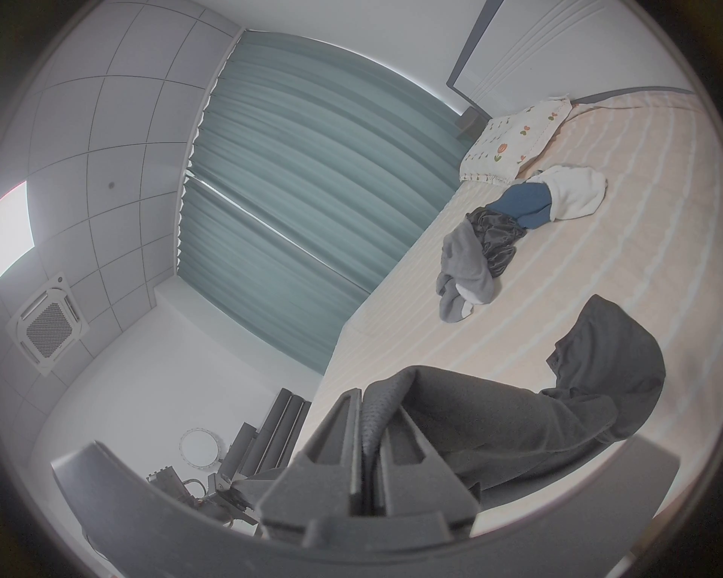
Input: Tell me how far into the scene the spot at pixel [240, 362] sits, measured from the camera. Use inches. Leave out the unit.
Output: 89.0
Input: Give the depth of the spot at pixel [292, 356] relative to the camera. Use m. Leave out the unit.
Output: 2.705
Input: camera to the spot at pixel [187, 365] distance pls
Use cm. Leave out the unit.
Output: 197.1
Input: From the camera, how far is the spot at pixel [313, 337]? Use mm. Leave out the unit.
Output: 2397
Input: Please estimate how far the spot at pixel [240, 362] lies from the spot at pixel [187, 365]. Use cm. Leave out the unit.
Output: 77.4
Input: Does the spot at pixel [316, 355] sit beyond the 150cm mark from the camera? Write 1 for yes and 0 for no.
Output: 1
